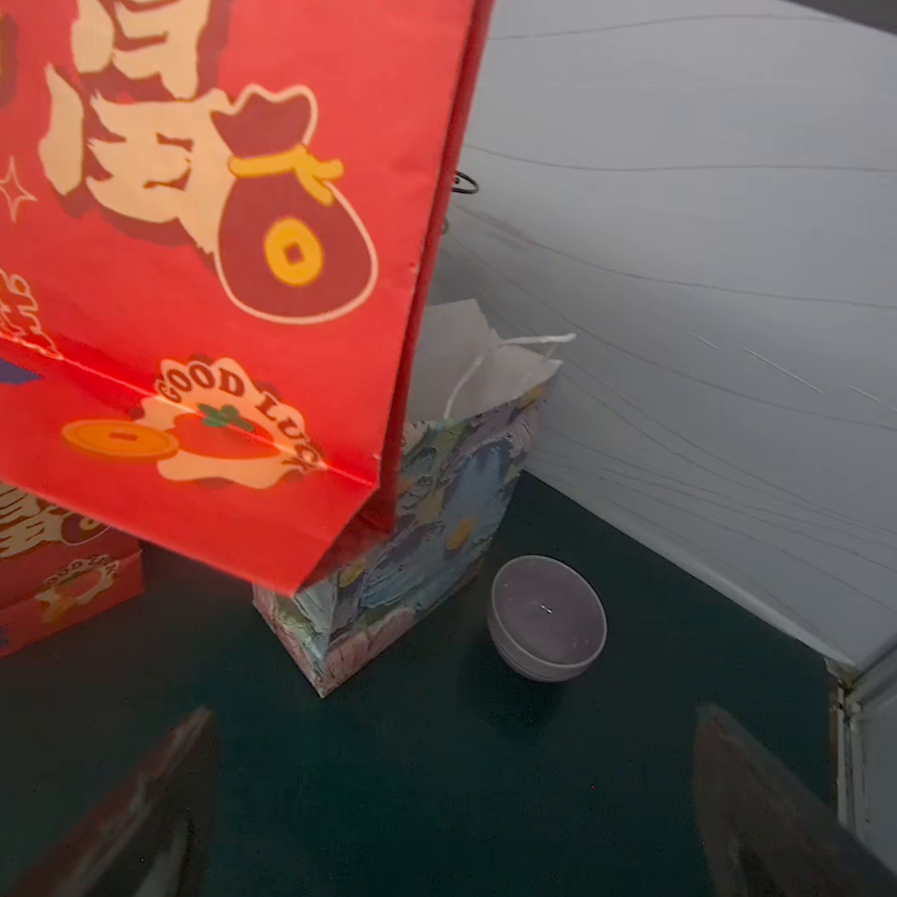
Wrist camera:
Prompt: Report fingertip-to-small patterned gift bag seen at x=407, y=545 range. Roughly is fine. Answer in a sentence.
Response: Measured from the fingertips, the small patterned gift bag seen at x=407, y=545 is 14 inches away.

